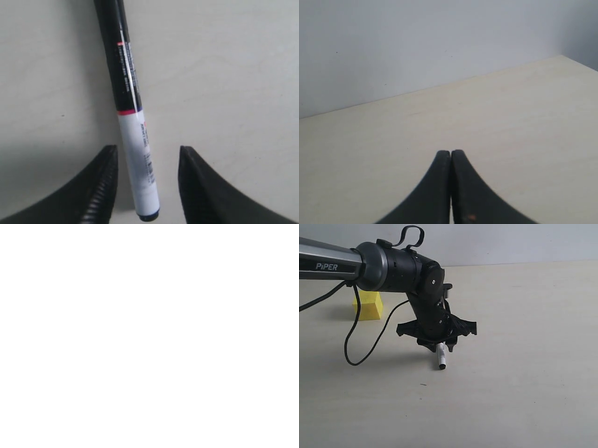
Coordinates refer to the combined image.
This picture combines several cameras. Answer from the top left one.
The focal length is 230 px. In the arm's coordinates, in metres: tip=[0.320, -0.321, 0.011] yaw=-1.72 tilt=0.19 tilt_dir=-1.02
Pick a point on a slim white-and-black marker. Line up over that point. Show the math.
Slim white-and-black marker: pixel (133, 140)
Spot straight below the gripper: (148, 151)
Error right in the image ~ -0.008 m
Error up in the image ~ 0.008 m
Image right, in the arm's axes = (cos(yaw), sin(yaw)) = (cos(-1.72), sin(-1.72)) = (-0.149, -0.989)
Image up, in the arm's axes = (-sin(yaw), cos(yaw)) = (0.989, -0.149)
Move = error right * image right + error up * image up = -0.008 * (-0.149, -0.989) + 0.008 * (0.989, -0.149) = (0.009, 0.007) m
Target = tip + move = (0.320, -0.321) + (0.009, 0.007) = (0.329, -0.314) m
Distance to move = sqrt(0.009**2 + 0.007**2) = 0.011 m
Lined up already (within 0.02 m)? 0.011 < 0.02, so yes
